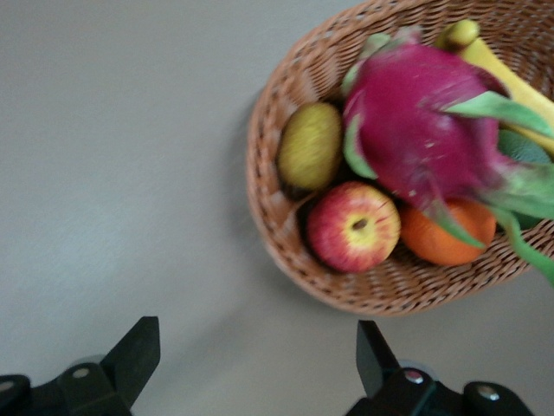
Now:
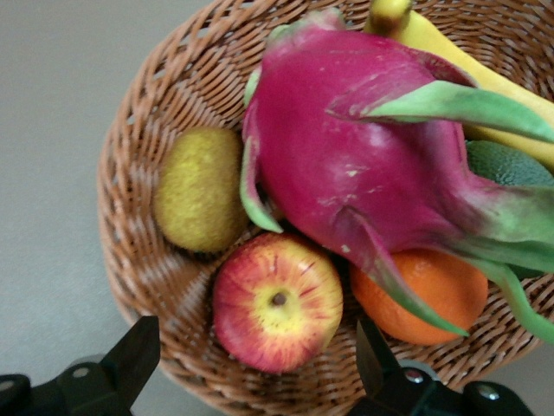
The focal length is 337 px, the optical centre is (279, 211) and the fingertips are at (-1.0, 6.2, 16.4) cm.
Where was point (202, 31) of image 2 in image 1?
[327, 33]
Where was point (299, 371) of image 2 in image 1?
[359, 278]
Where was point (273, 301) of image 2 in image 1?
[356, 225]
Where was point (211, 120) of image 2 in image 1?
[312, 95]
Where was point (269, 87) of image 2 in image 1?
[375, 82]
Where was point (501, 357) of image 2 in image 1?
[495, 279]
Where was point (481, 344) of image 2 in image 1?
[483, 270]
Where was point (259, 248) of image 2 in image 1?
[350, 189]
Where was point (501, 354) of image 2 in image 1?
[496, 277]
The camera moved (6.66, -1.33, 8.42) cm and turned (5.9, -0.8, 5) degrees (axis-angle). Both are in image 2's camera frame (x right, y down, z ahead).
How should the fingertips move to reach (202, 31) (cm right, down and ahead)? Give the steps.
Same point in image 1: (327, 33)
Lens distortion: small
Corrected for the turn = (327, 33) rotated by (-5.9, 0.8, -5) degrees = (316, 71)
Shift in x = 316 - 202 = 114 px
Pixels from centre = 316 - 279 = 37 px
Depth = (focal length × move right - pixels from centre × move ahead) / shift = (337 × 6.66 - 37 × 8.42) / 114 = (2244.42 - 311.54) / 114 = 1932.88 / 114 = 17.0 cm
Right of the camera = (x - centre x) × depth / focal length = (202 - 279) × 17.0 / 337 = -3.9 cm
Down from the camera = (y - centre y) × depth / focal length = (31 - 211) × 17.0 / 337 = -9.1 cm
From the fingertips = (right, down, depth) - fingertips = (-3.9, -9.1, 17.0) - (-1.0, 6.2, 16.4) = (-2.9, -15.3, 0.6) cm
Between the fingers? no
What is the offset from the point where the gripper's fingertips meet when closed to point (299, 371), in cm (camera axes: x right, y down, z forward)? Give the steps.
Same point in image 1: (359, 278)
Lens distortion: small
Corrected for the turn = (359, 278) rotated by (-5.9, 0.8, -5) degrees = (373, 307)
Shift in x = 373 - 299 = 74 px
Pixels from centre = 373 - 279 = 94 px
Depth = (focal length × move right - pixels from centre × move ahead) / shift = (337 × 6.66 - 94 × 8.42) / 74 = (2244.42 - 791.48) / 74 = 1452.94 / 74 = 19.6 cm
Right of the camera = (x - centre x) × depth / focal length = (299 - 279) × 19.6 / 337 = 1.2 cm
Down from the camera = (y - centre y) × depth / focal length = (371 - 211) × 19.6 / 337 = 9.3 cm
From the fingertips = (right, down, depth) - fingertips = (1.2, 9.3, 19.6) - (-1.0, 6.2, 16.4) = (2.2, 3.1, 3.2) cm
Between the fingers? no
